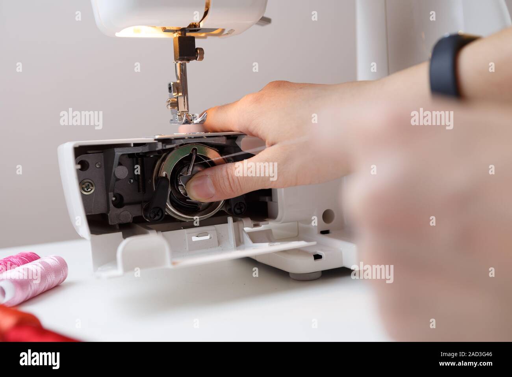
Distance of the metal spring from the lens? Roughly is fine.

507 mm.

What would the metal spring measure tip to tip? Roughly is fine.

It's about 24 mm long.

The metal spring at (141, 175) from the black metal mechanism at (161, 180), distance? Roughly is fine.

Around 17 mm, point to point.

how long is the black metal mechanism at (161, 180)
Roughly is fine.

Estimated 135 mm.

Guess how far the black metal mechanism at (161, 180) is from the lens. Roughly is fine.

Somewhere near 499 mm.

